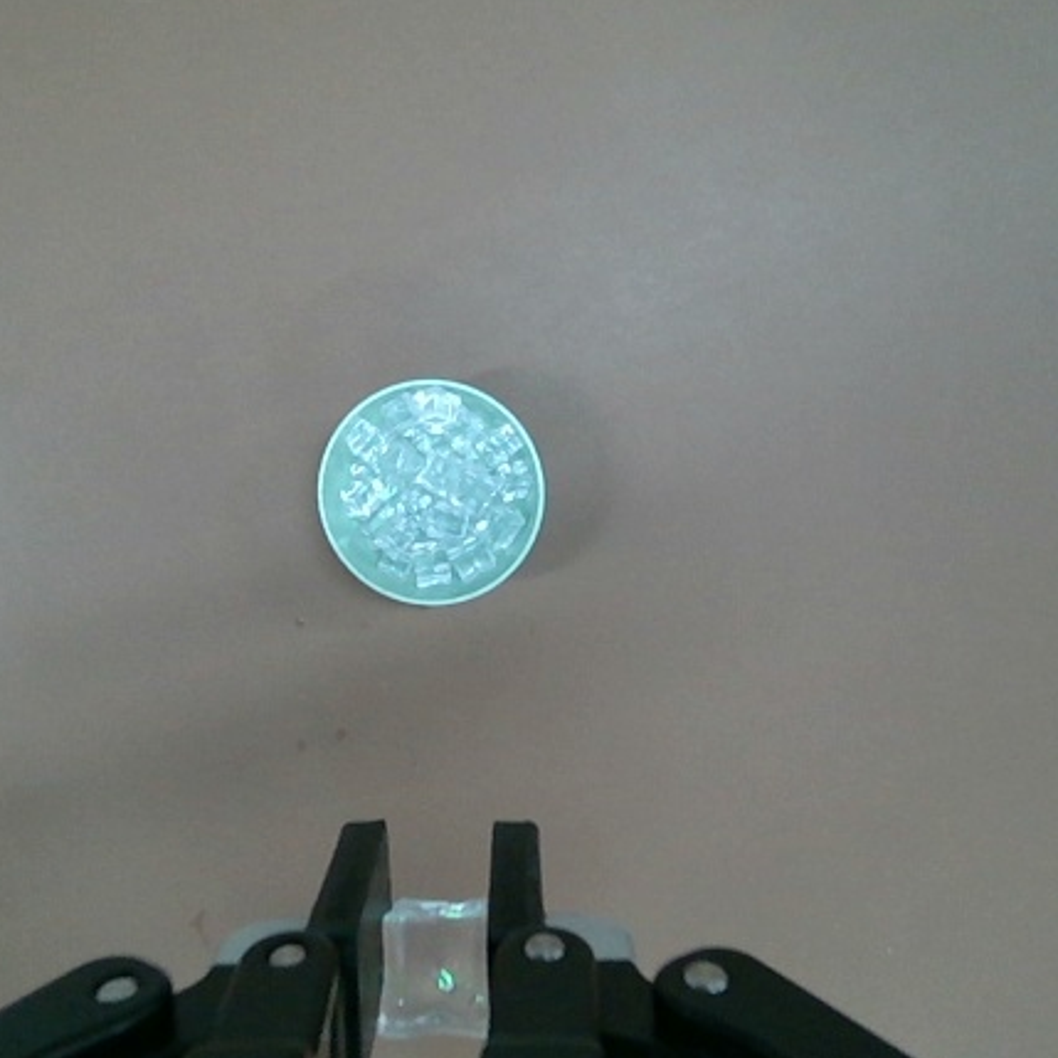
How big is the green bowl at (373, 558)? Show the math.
Real span: about 13.6 cm
Edges: (431, 381), (431, 605)
Span in pixels = 605 - 381 = 224 px
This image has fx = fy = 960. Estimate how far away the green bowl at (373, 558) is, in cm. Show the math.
Depth = focal length * real span / span in pixels = 960 * 13.6 / 224 = 58.3 cm
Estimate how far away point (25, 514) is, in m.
0.628
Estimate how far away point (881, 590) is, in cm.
61.3
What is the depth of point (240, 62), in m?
0.586
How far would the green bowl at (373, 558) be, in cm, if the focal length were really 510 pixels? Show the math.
Depth = focal length * real span / span in pixels = 510 * 13.6 / 224 = 31.0 cm
